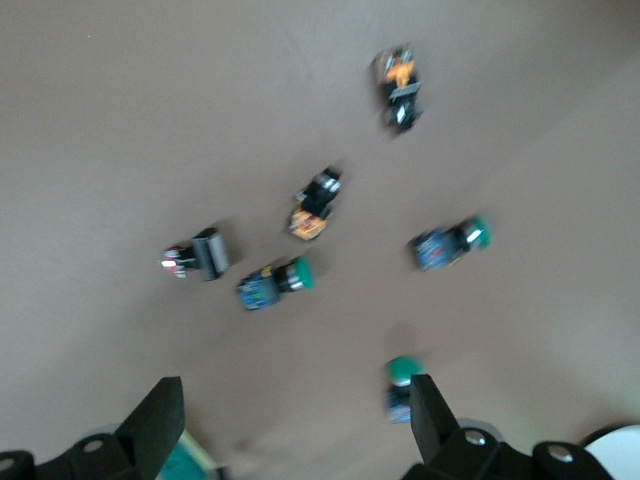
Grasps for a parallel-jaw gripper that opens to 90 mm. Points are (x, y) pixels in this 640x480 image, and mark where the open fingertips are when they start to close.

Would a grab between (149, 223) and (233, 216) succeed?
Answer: No

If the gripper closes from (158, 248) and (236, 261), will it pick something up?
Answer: Yes

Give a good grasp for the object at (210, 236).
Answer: [[196, 222], [210, 282]]

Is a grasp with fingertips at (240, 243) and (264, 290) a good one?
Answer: No

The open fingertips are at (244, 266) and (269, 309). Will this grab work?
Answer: Yes

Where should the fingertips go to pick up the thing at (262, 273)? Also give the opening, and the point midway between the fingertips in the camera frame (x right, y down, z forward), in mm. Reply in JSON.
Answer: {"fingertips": [[282, 253], [297, 293]], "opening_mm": 52, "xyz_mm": [-36, 36, 435]}

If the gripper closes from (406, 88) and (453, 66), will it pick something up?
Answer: No

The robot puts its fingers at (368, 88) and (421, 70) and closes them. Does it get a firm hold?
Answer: Yes

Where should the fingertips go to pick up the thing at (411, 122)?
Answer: [[374, 102], [422, 83]]

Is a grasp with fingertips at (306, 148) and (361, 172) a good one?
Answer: No

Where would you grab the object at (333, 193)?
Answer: [[288, 191], [338, 212]]

